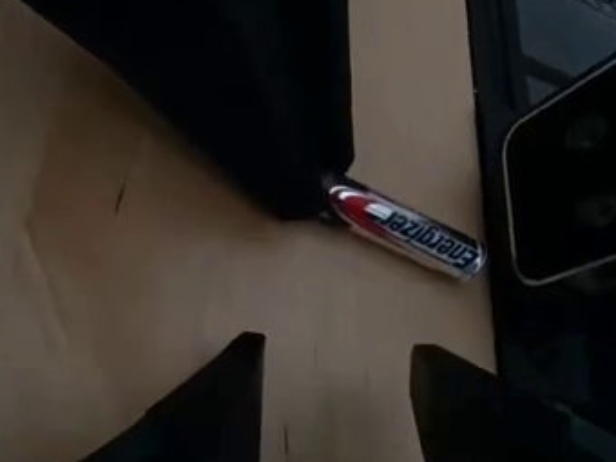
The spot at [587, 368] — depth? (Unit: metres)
0.127 m.
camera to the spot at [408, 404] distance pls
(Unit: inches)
4.7 in.
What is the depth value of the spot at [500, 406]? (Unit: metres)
0.076 m.
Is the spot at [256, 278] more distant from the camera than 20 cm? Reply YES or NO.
NO.
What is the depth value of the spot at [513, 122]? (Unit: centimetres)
14.6 cm.
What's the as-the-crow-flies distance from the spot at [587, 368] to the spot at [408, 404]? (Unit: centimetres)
4.1 cm.
